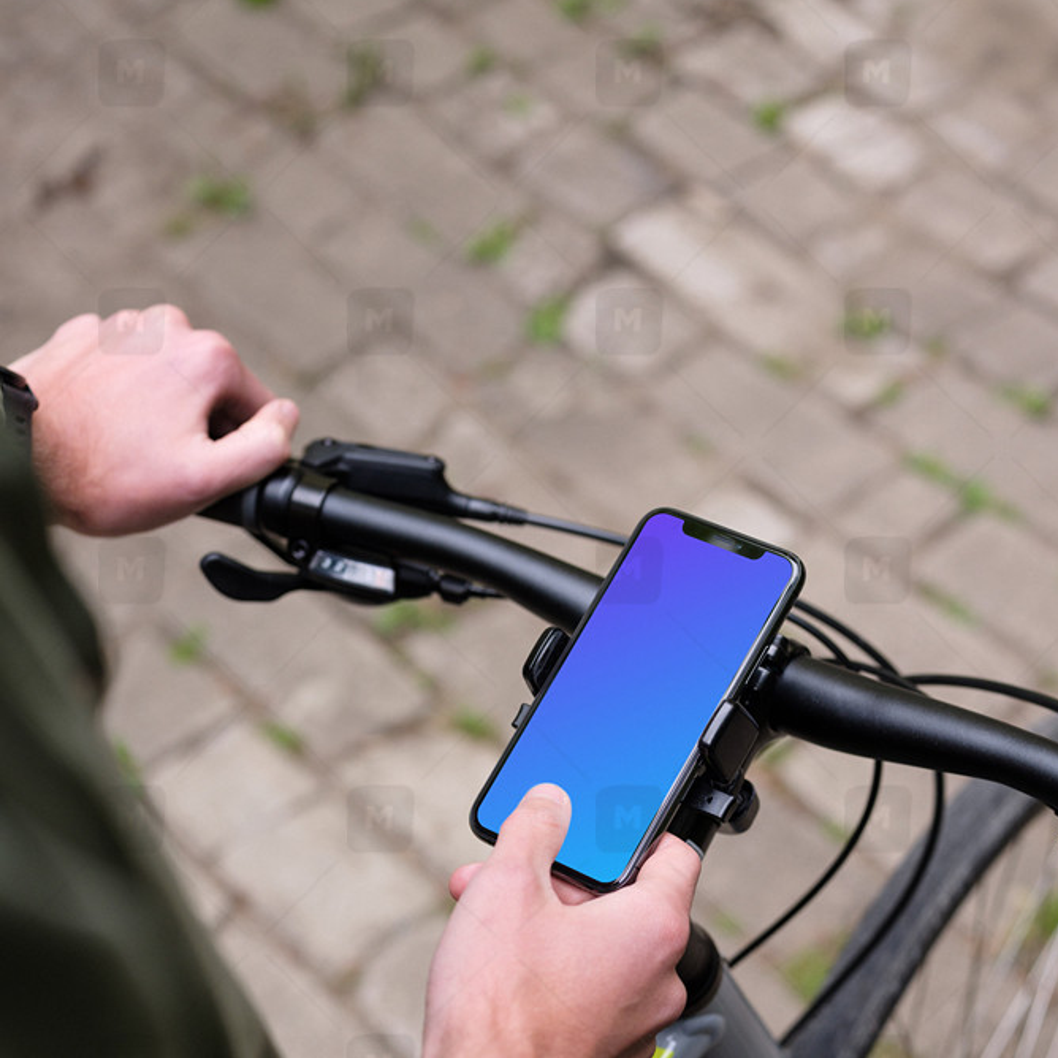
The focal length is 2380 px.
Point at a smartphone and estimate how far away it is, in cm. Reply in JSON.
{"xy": [642, 689], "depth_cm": 85.2}
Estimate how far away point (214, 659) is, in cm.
175.3
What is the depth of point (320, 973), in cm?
158.1
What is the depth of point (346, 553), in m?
0.967
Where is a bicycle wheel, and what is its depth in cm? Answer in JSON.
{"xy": [990, 1004], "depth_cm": 151.8}
